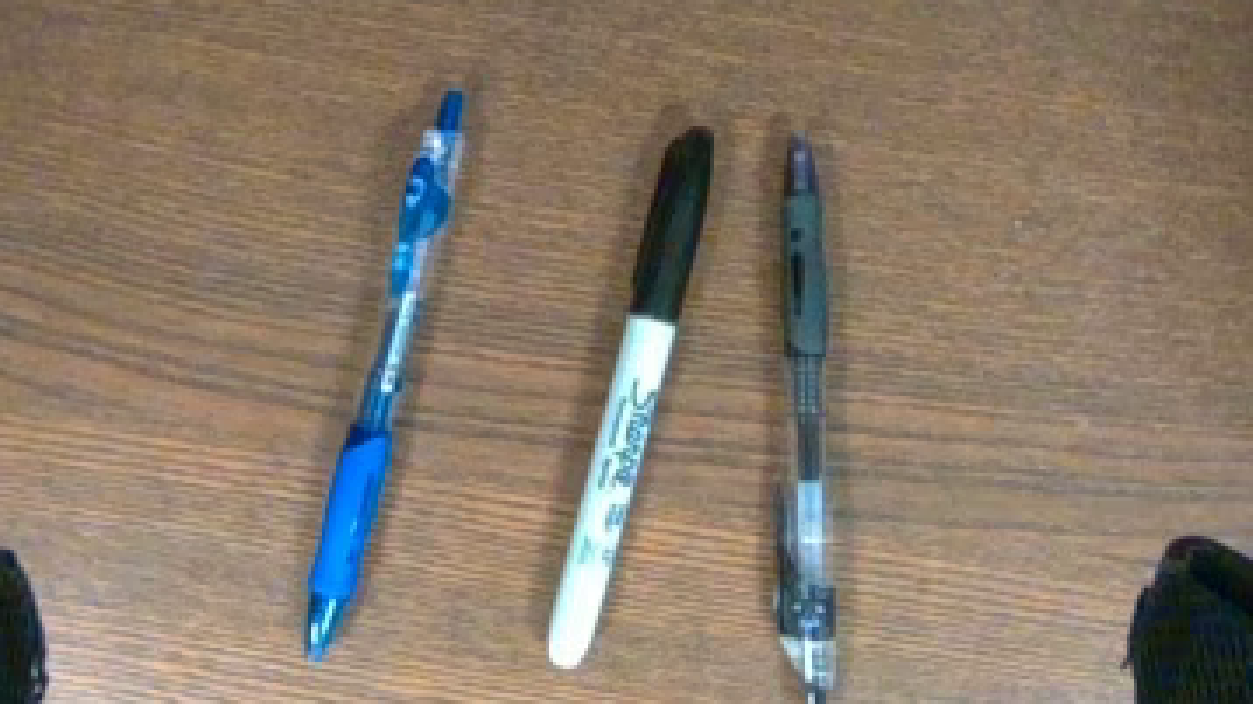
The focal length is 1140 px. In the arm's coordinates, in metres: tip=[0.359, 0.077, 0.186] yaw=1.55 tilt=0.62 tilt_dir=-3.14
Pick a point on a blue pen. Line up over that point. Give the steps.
Blue pen: at (428, 201)
Spot straight below the gripper: (611, 468)
Offset right in the picture ≈ -0.046 m
Offset up in the picture ≈ 0.065 m
Picture right, in the arm's axes = (cos(yaw), sin(yaw)) = (cos(1.55), sin(1.55)) = (0.021, 1.000)
Picture up, in the arm's axes = (-sin(yaw), cos(yaw)) = (-1.000, 0.021)
Move = offset right * picture right + offset up * picture up = -0.046 * (0.021, 1.000) + 0.065 * (-1.000, 0.021) = (-0.066, -0.045) m
Goal = tip + move = (0.359, 0.077) + (-0.066, -0.045) = (0.293, 0.032) m
Distance to move = sqrt((-0.066)^2 + (-0.045)^2) = 0.080 m
Lined up already (within 0.02 m)? 0.080 >= 0.02, so no
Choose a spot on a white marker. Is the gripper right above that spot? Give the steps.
White marker: at (684, 183)
Spot straight below the gripper: (611, 468)
Offset right in the picture ≈ 0.018 m
Offset up in the picture ≈ 0.070 m
Picture right, in the arm's axes = (cos(yaw), sin(yaw)) = (cos(1.55), sin(1.55)) = (0.021, 1.000)
Picture up, in the arm's axes = (-sin(yaw), cos(yaw)) = (-1.000, 0.021)
Move = offset right * picture right + offset up * picture up = 0.018 * (0.021, 1.000) + 0.070 * (-1.000, 0.021) = (-0.070, 0.019) m
Goal = tip + move = (0.359, 0.077) + (-0.070, 0.019) = (0.289, 0.096) m
Distance to move = sqrt((-0.070)^2 + 0.019^2) = 0.073 m
Lined up (within 0.02 m)? 0.073 >= 0.02, so no
